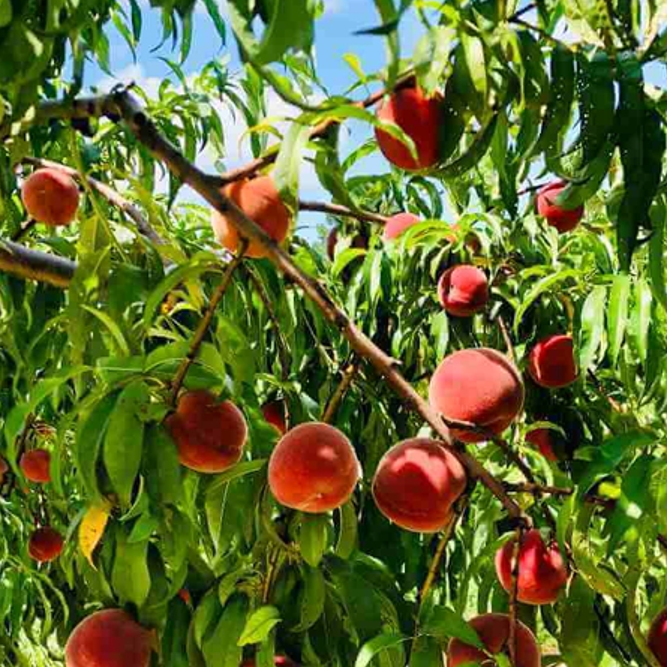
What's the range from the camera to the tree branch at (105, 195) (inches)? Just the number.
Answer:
45.3
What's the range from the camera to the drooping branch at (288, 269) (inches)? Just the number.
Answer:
35.4
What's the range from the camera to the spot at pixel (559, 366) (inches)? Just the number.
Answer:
52.2
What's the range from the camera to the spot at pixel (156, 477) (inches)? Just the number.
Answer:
35.8
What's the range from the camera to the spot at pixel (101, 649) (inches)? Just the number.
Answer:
41.1
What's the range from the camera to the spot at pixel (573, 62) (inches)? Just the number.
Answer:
32.6
